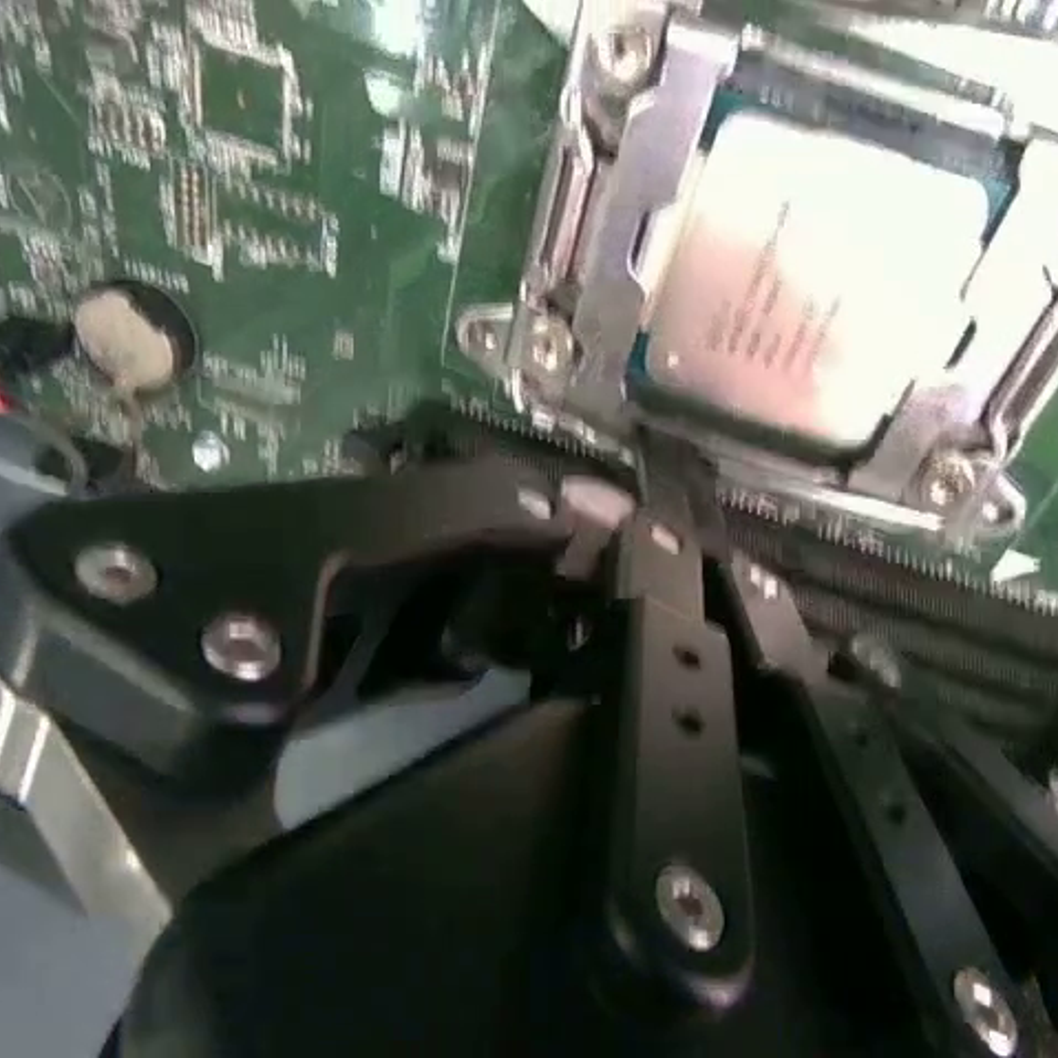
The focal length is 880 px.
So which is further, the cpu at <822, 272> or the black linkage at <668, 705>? The cpu
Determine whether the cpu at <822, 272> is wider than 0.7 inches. Yes
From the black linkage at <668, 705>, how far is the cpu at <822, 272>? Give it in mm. 73 millimeters
